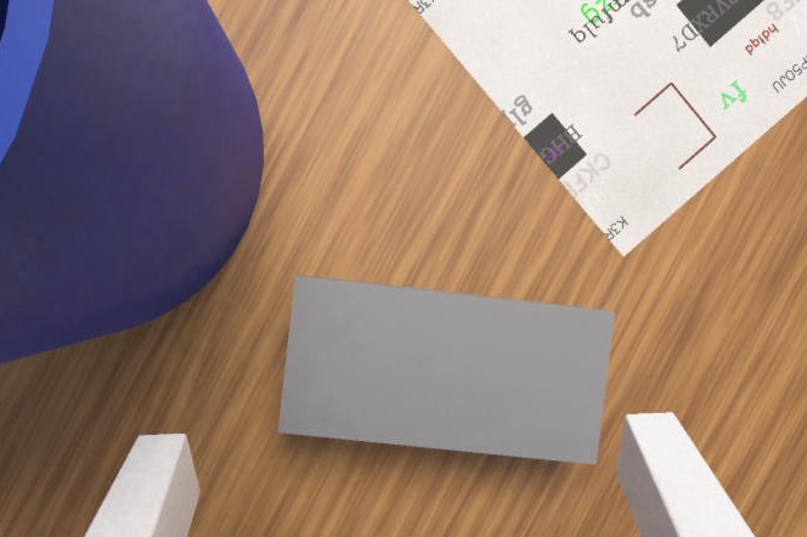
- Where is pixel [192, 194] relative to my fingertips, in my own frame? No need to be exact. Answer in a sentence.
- I'd say 3 cm to the left, 3 cm up and 2 cm forward.
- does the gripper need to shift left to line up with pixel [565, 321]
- No.
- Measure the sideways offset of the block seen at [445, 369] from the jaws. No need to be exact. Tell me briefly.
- 1 cm to the right, more or less.
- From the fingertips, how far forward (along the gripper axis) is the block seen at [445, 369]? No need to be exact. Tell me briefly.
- Looks like 4 cm.
